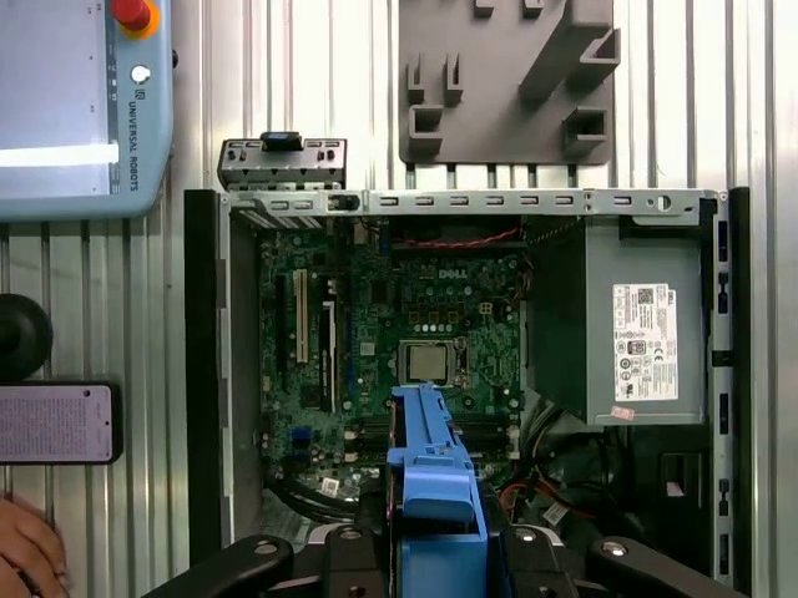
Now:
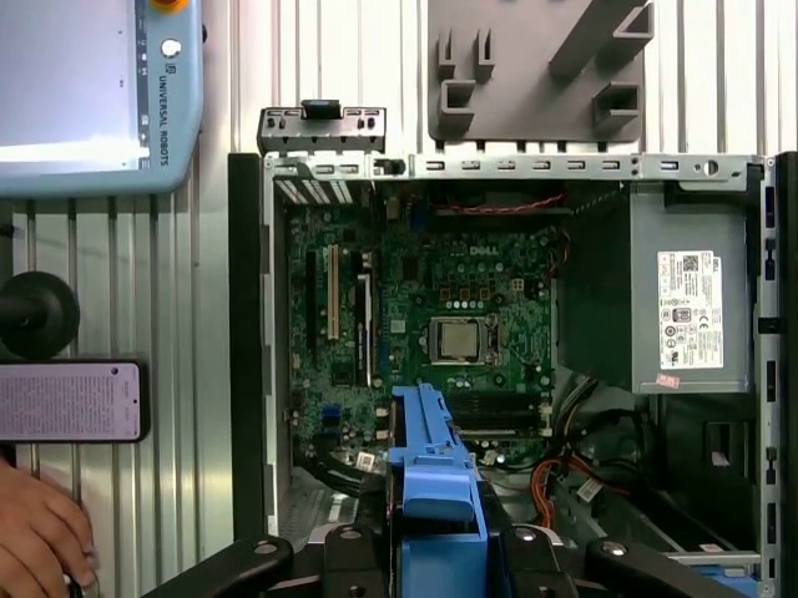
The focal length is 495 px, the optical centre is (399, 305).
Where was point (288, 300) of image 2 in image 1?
[259, 323]
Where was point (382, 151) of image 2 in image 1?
[342, 182]
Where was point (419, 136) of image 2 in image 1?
[390, 158]
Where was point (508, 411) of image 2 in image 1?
[476, 433]
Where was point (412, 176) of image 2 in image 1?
[365, 211]
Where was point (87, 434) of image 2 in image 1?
[60, 455]
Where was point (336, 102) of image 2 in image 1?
[295, 135]
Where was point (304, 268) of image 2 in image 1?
[274, 291]
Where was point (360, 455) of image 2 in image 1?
[325, 480]
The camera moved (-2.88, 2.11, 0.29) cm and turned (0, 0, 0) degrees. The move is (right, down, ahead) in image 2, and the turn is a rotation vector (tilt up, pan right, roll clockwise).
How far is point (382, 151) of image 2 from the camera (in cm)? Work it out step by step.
In image 1: (342, 182)
Lens distortion: small
With the camera's turn undone = (342, 182) rotated by (0, 0, 0) degrees = (342, 182)
Disparity in x = 342 - 382 = -40 px
Pixels from centre = 342 - 399 = -57 px
Depth = (focal length × move right - pixels from centre × move ahead) / disparity = (495 × (-2.88) - (-57) × 0.29) / (-40) = (-1425.6 - (-16.53)) / (-40) = -1409.07 / (-40) = 35.2 cm
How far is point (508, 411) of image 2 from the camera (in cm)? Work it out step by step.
In image 1: (476, 433)
Lens distortion: small
With the camera's turn undone = (476, 433) rotated by (0, 0, 0) degrees = (476, 433)
Disparity in x = 476 - 508 = -32 px
Pixels from centre = 476 - 399 = 77 px
Depth = (focal length × move right - pixels from centre × move ahead) / disparity = (495 × (-2.88) - 77 × 0.29) / (-32) = (-1425.6 - 22.33) / (-32) = -1447.93 / (-32) = 45.2 cm
